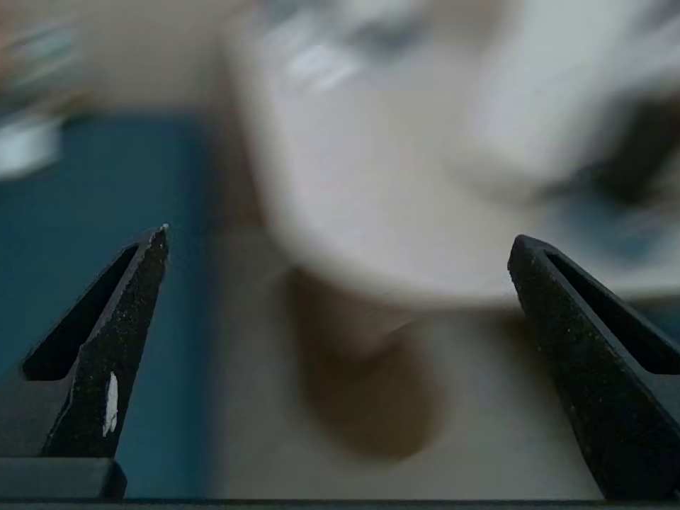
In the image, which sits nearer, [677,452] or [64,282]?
[677,452]

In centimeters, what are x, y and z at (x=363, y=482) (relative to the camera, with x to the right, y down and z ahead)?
(4.9, 48.3, 98.2)

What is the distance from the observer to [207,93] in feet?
4.371

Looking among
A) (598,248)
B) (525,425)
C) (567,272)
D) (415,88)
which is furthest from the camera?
(525,425)

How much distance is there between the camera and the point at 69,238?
82.2cm

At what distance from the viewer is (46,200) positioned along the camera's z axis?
0.907m

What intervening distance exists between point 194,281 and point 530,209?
0.527 meters

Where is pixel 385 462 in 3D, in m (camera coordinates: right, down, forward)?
(0.099, 0.459, 1.022)

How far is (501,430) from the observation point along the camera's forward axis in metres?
1.132

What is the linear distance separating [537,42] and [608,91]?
0.092 meters

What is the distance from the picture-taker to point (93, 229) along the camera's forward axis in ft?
2.788

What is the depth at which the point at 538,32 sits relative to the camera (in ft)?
1.724

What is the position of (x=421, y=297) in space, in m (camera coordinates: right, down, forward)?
(0.071, 0.038, 0.417)

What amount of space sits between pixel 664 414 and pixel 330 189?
0.477 meters

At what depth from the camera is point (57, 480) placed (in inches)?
2.24

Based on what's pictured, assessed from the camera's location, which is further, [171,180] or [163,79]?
[163,79]

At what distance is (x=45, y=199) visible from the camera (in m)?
0.911

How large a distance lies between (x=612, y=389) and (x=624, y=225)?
459 millimetres

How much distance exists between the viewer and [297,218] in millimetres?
480

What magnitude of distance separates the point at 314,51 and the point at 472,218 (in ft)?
1.852

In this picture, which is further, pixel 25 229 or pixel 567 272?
pixel 25 229

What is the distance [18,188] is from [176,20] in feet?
1.984

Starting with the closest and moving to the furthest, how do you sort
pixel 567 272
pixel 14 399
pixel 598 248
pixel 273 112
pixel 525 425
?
pixel 14 399, pixel 567 272, pixel 598 248, pixel 273 112, pixel 525 425
